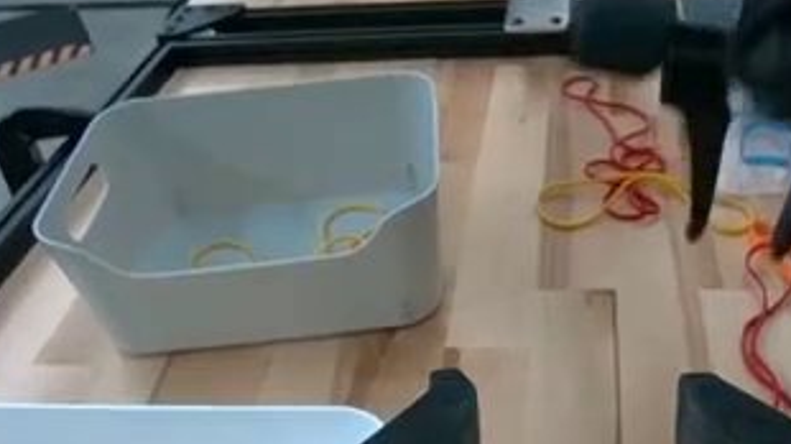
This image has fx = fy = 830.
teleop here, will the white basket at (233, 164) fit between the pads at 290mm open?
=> Yes.
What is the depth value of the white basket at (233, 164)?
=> 50.6cm.
